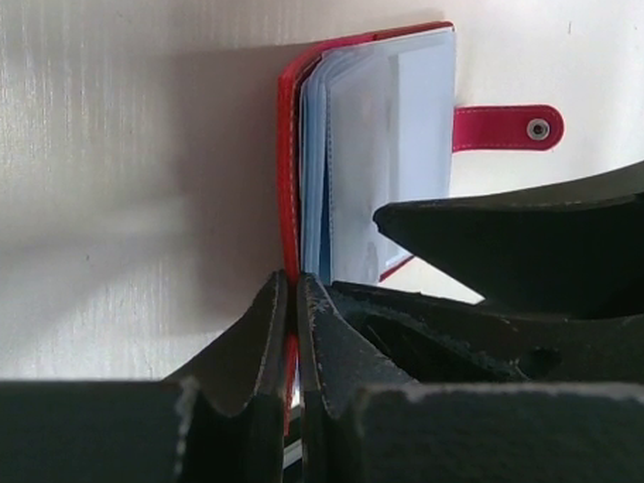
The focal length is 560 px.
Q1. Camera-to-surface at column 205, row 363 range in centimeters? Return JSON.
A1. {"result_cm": 8.4}

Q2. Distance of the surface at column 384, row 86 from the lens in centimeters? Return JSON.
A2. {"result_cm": 19.8}

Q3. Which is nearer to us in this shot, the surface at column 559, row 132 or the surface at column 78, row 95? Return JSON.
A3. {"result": "surface at column 78, row 95"}

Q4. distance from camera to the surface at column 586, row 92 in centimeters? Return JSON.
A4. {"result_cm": 40.3}

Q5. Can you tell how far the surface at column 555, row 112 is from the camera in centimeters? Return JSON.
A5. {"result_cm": 23.9}

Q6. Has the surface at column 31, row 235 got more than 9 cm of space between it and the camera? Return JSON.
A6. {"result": true}

